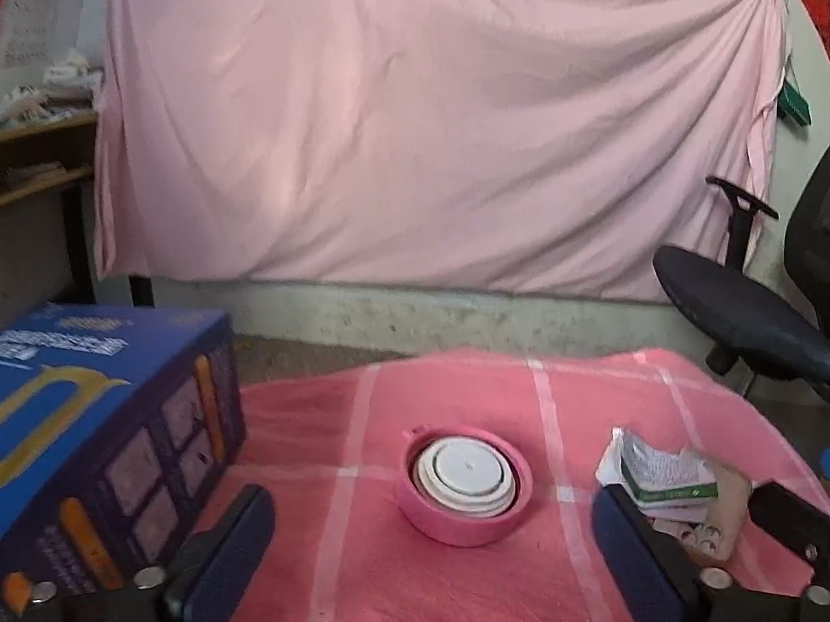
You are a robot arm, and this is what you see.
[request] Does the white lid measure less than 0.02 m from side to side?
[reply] No.
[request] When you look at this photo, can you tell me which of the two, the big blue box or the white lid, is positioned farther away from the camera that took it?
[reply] The white lid.
